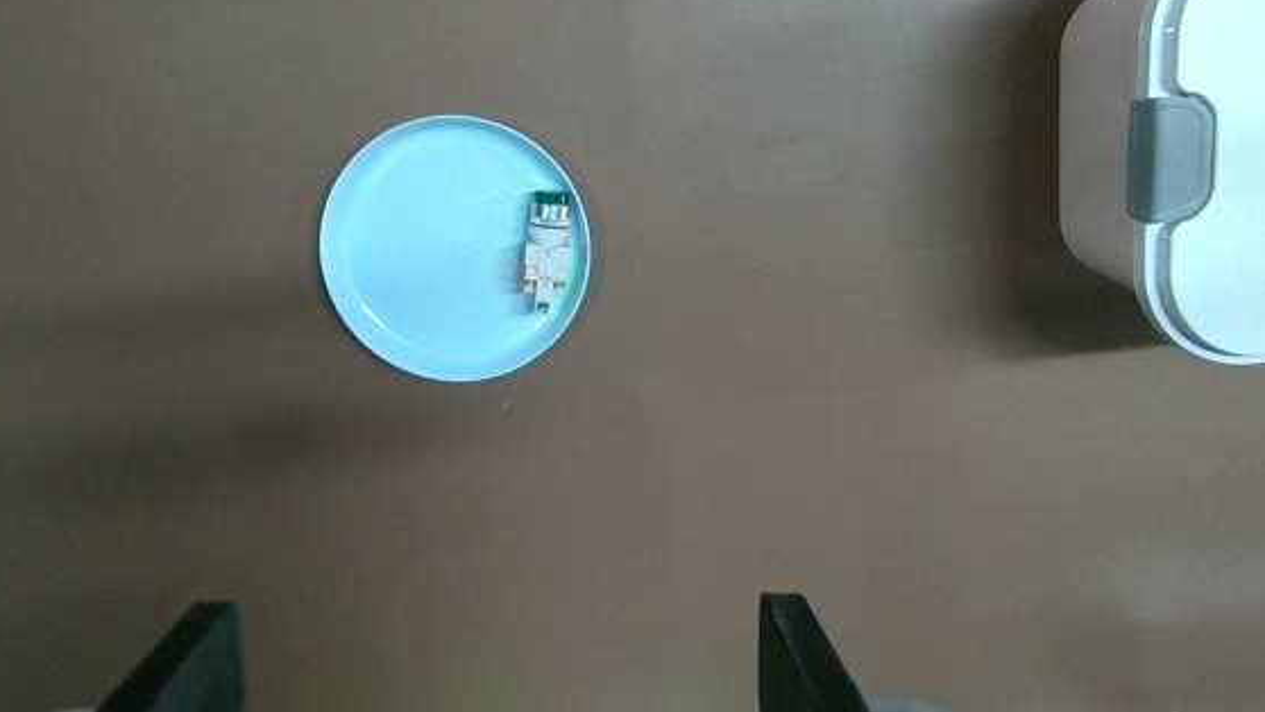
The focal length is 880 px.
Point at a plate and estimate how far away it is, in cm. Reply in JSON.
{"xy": [425, 218], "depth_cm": 60.9}
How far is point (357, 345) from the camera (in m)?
0.632
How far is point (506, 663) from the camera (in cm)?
69.1
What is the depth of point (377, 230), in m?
0.610
